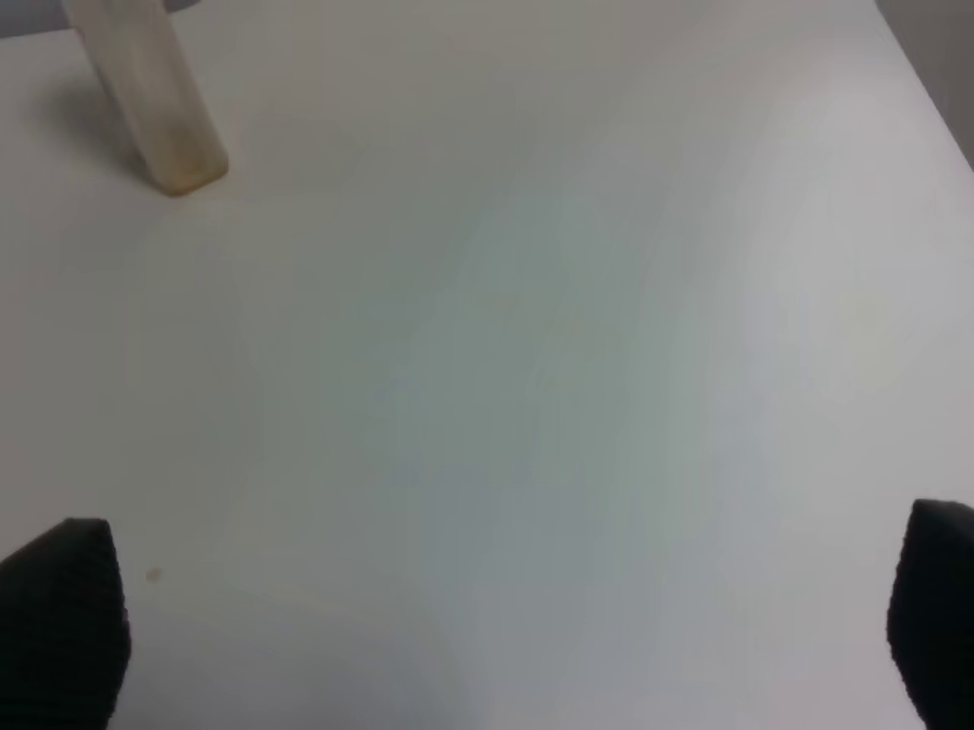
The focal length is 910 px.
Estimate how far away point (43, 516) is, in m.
0.39
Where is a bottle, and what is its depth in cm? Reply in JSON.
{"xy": [145, 92], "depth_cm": 46.0}
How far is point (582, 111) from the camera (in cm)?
53.1
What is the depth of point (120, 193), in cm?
51.4
